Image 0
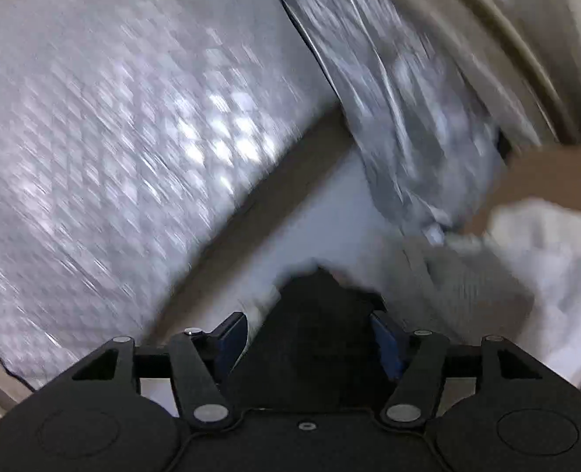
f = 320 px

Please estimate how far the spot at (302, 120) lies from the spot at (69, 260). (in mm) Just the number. 596
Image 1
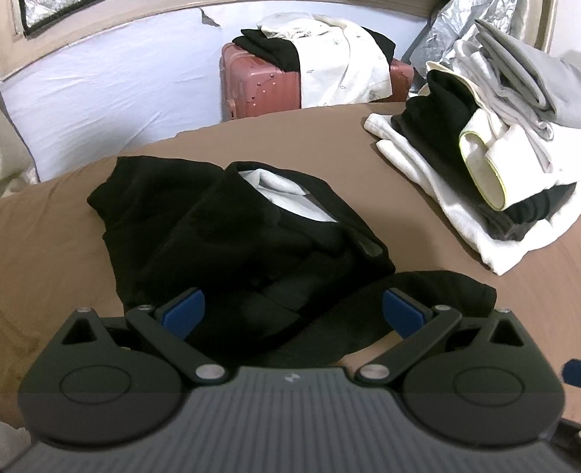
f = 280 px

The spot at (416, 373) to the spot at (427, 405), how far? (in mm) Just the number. 12
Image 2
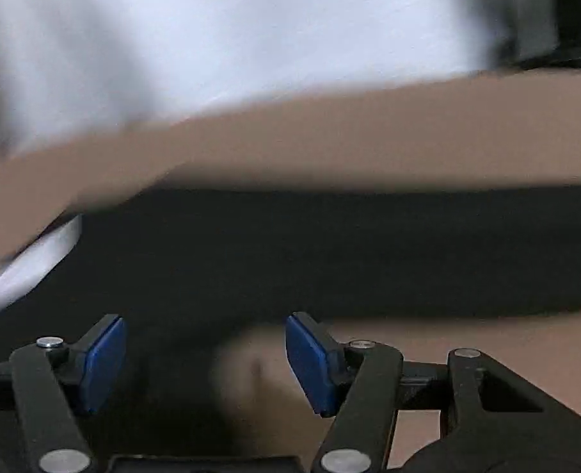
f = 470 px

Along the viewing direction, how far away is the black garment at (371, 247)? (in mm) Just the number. 299
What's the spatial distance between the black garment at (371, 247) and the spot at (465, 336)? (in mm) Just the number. 87
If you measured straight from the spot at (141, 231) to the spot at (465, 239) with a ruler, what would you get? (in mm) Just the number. 243
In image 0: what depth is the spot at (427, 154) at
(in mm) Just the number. 719
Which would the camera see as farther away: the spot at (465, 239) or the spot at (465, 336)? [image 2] spot at (465, 239)
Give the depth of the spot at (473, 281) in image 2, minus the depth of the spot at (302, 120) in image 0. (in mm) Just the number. -328
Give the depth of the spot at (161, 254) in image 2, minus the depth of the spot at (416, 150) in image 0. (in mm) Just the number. -373
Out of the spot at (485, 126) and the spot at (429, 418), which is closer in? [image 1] spot at (429, 418)
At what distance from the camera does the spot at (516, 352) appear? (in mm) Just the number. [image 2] 224
